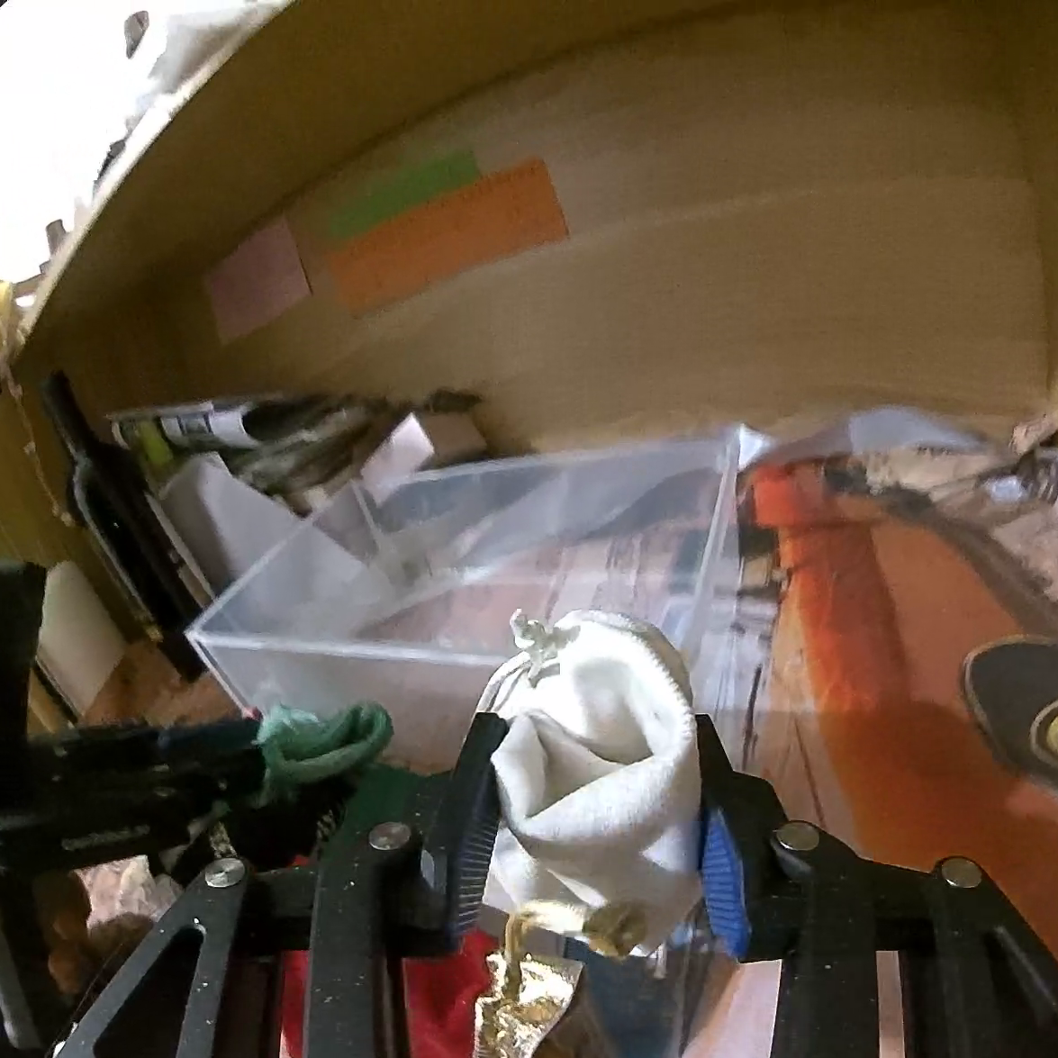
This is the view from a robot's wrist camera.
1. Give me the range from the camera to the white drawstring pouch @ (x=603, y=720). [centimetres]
10.9
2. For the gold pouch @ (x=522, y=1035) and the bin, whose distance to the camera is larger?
bin
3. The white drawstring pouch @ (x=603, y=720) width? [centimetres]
3.7
